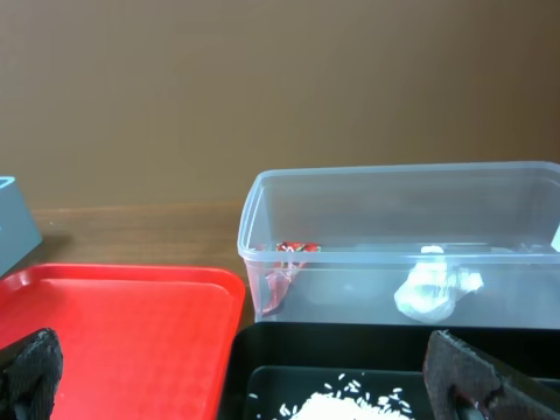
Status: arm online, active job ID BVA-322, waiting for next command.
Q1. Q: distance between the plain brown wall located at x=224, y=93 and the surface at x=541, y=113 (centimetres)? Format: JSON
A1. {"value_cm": 45.8}

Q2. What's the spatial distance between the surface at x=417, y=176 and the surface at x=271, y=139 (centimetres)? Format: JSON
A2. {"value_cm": 24.4}

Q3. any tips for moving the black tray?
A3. keep it level so the white grains don't spill

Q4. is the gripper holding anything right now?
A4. No, the jaws are open with nothing between them that they're gripping.

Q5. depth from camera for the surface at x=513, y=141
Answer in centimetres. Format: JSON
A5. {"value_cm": 59.5}

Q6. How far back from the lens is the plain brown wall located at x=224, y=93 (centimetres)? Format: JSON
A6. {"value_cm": 56.3}

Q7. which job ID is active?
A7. The active job ID is BVA-322.

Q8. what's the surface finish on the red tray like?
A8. smooth, plain red

